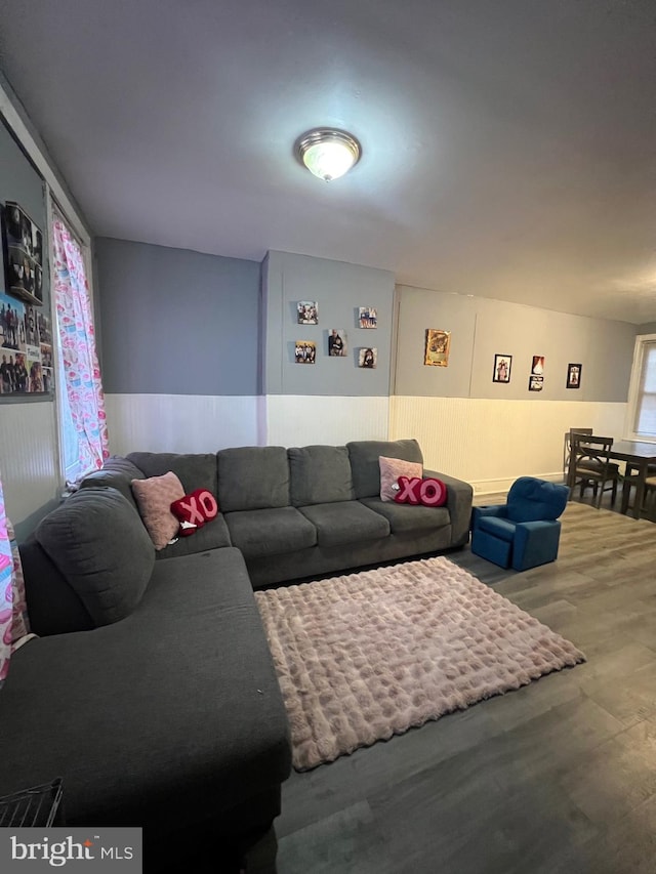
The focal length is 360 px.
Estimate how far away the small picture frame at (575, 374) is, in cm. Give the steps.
Endpoints: (575, 363), (572, 389)
True size ≈ 39.0 cm
Size in pixels = sqrt((575 - 572)^2 + (389 - 363)^2) = 26 px
Depth = focal length * true size / size in pixels = 360 * 39.0 / 26 = 540.0 cm
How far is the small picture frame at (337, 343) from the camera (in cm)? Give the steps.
Endpoints: (337, 329), (337, 357)
True size ≈ 25.9 cm
Size in pixels = 357 - 329 = 28 px
Depth = focal length * true size / size in pixels = 360 * 25.9 / 28 = 333.0 cm
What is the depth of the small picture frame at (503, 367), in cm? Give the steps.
Endpoints: (503, 354), (501, 384)
True size ≈ 38.3 cm
Size in pixels = sqrt((503 - 501)^2 + (384 - 354)^2) = 30 px
Depth = focal length * true size / size in pixels = 360 * 38.3 / 30 = 459.6 cm
